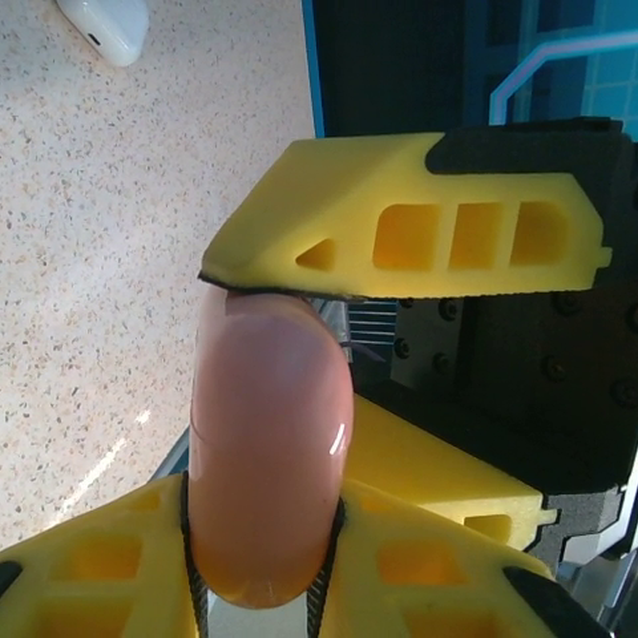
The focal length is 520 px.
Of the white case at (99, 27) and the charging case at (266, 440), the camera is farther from the white case.
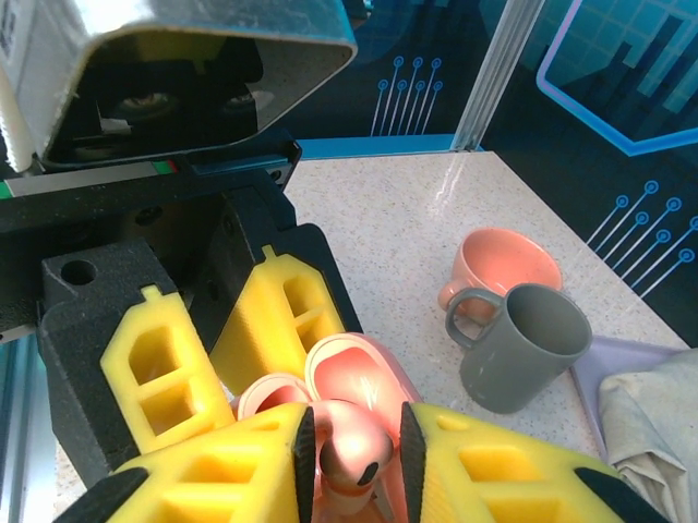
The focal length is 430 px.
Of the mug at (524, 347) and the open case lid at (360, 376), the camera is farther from the mug.
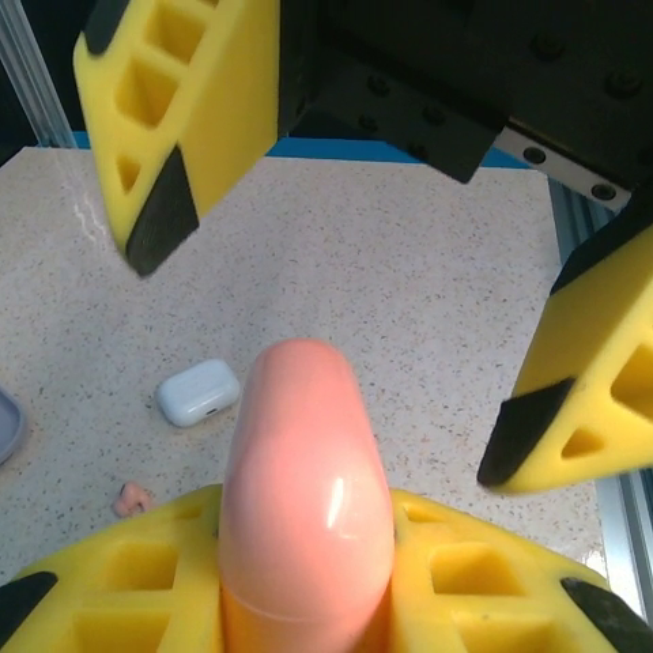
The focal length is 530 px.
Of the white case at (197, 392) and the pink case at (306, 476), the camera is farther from the white case.
